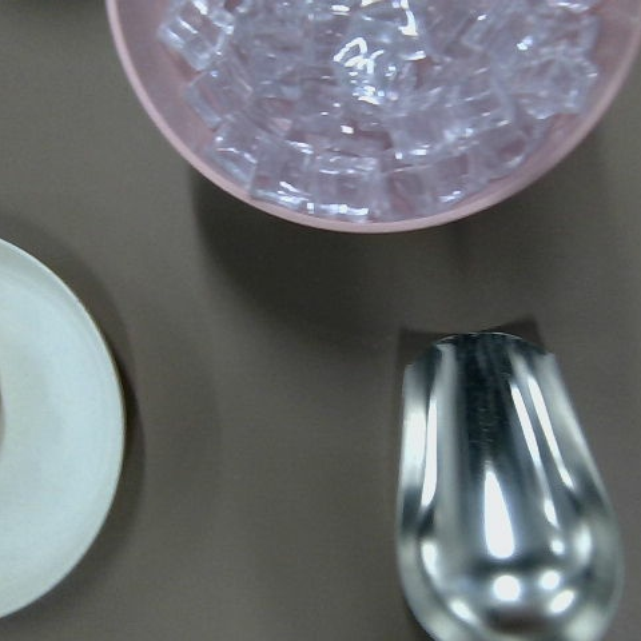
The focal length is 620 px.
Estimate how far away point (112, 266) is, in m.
0.330
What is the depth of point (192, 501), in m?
0.327
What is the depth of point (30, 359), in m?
0.332
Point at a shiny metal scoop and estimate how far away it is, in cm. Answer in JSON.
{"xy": [512, 554], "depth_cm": 28.1}
